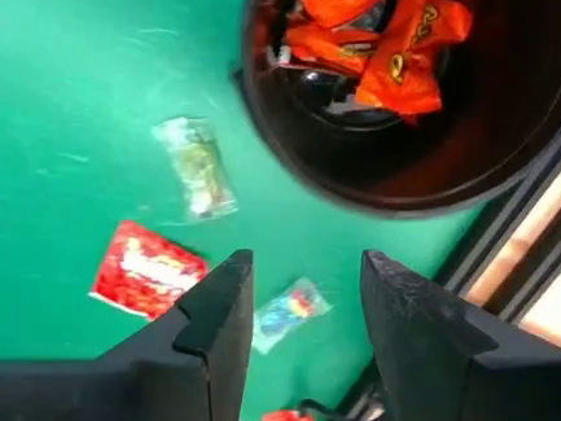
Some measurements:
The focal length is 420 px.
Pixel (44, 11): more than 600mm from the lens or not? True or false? False
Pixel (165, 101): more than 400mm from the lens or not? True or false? False
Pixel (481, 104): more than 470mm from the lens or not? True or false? False
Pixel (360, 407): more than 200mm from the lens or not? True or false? True
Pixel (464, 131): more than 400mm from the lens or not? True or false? False
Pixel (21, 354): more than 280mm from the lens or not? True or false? True
